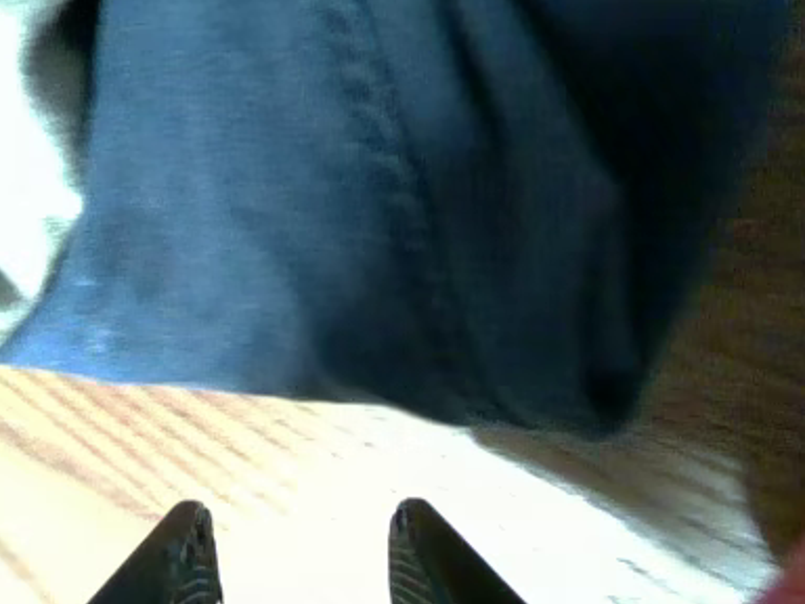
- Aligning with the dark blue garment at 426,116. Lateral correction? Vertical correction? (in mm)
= 12 to the right / 60 up
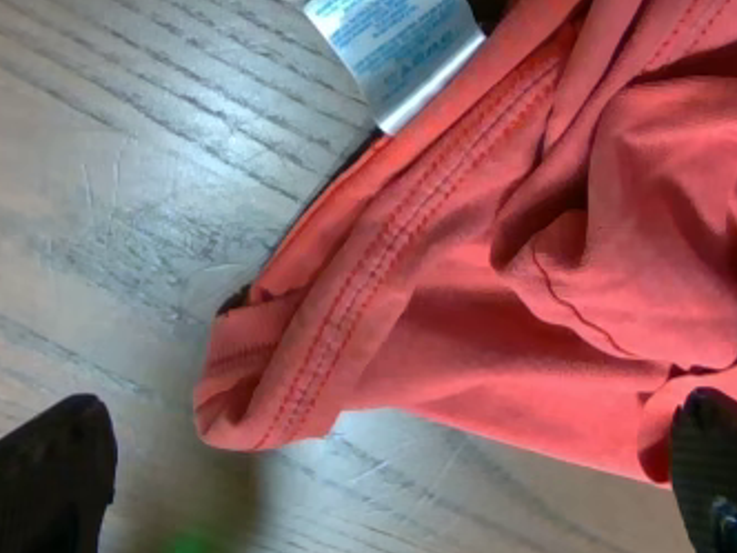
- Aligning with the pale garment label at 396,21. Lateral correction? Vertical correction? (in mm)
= 1 to the right / 30 up
